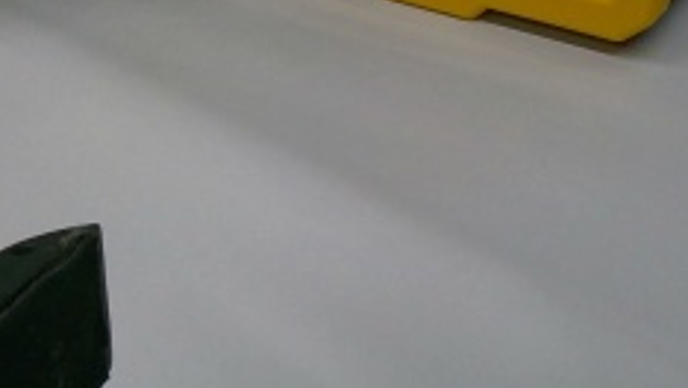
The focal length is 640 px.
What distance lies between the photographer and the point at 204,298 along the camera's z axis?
183mm

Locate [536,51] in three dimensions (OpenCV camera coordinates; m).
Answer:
(0.079, -0.058, 0.259)

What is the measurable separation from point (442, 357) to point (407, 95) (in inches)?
4.58

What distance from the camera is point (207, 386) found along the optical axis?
0.162m

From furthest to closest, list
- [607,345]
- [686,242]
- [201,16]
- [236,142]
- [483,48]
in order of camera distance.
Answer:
[201,16]
[483,48]
[236,142]
[686,242]
[607,345]

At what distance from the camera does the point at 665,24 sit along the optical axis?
264 millimetres

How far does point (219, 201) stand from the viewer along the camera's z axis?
0.212m

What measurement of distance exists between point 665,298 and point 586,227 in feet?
0.100

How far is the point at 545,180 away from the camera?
20.4 cm

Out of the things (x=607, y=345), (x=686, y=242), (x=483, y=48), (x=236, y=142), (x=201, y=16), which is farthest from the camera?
(x=201, y=16)

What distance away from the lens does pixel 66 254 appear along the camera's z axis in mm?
81

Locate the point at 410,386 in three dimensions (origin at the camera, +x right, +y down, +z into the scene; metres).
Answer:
(0.016, 0.047, 0.156)

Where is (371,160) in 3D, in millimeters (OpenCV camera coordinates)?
(10, -12, 220)

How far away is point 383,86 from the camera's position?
0.251 m

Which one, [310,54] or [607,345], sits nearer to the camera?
[607,345]

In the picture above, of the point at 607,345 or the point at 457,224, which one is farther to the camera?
the point at 457,224

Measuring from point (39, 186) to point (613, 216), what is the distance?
7.58 inches

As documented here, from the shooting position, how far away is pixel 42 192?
0.225 metres

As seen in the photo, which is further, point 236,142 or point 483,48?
point 483,48

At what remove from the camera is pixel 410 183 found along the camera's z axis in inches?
8.23

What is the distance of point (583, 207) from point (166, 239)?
130 millimetres

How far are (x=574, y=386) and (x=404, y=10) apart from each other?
19.7cm
